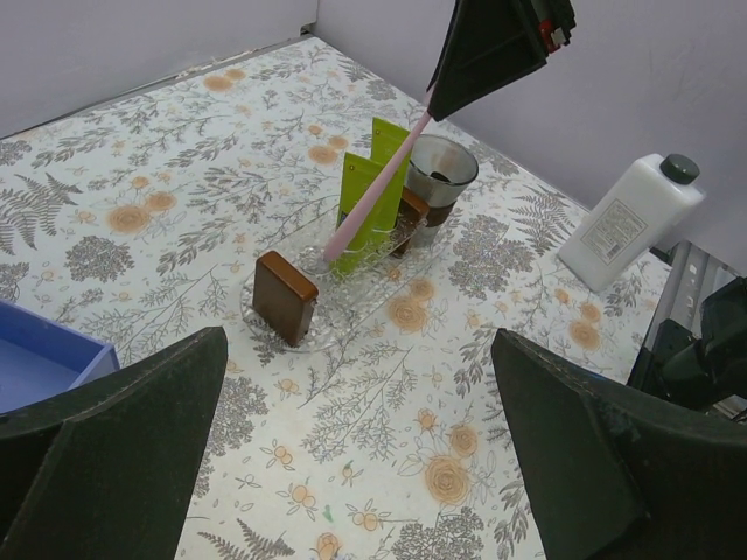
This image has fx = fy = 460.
Q: Set the gripper width for the white bottle at 651,197: how wide is it? Tell me briefly.
A: The estimated width of the white bottle at 651,197 is 76mm.
Q: Along whichever side is longest, how long is the white bottle at 651,197? Tell me briefly.
A: At its longest, the white bottle at 651,197 measures roughly 180mm.
Q: Which object has the greater depth, the white bottle at 651,197 or the brown block at 286,294? Use a full sentence.
A: Of the white bottle at 651,197 and the brown block at 286,294, the one sitting further away is the white bottle.
